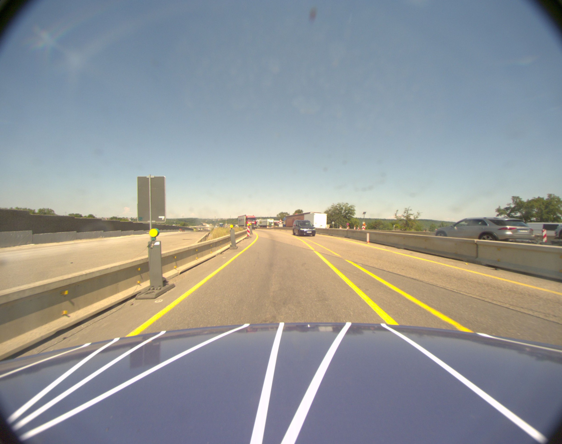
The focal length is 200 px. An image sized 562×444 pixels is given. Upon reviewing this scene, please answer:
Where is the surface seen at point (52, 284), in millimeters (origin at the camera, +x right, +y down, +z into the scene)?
(-9266, 2412, 7965)

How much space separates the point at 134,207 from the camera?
28.0 ft

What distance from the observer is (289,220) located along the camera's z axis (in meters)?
52.2

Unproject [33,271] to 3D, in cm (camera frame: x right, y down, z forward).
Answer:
(-1313, 247, 1044)

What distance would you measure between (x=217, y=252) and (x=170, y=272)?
4144 millimetres

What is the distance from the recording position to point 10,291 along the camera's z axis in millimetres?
7065

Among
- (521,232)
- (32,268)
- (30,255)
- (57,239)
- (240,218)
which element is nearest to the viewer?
(521,232)

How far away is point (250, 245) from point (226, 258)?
490cm

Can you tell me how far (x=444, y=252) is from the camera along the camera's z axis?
25.8 ft

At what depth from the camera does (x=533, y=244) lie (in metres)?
9.83

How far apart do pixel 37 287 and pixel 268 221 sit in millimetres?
61811

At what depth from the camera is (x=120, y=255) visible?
15.8m

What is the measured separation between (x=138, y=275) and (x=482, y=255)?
9978 millimetres

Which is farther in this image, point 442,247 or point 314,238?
point 314,238

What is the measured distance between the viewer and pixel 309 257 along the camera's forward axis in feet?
28.9

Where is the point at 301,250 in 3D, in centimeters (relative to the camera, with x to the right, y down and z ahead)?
(108, 148, 1093)

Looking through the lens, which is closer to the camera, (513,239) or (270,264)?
(270,264)

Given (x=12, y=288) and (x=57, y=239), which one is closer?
(x=12, y=288)

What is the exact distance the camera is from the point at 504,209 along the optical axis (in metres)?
48.0

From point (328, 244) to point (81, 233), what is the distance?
2033 inches

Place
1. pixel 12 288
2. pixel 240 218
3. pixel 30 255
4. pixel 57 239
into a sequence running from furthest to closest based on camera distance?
1. pixel 240 218
2. pixel 57 239
3. pixel 30 255
4. pixel 12 288

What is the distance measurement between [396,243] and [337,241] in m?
5.02

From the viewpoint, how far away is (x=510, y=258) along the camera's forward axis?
18.3ft
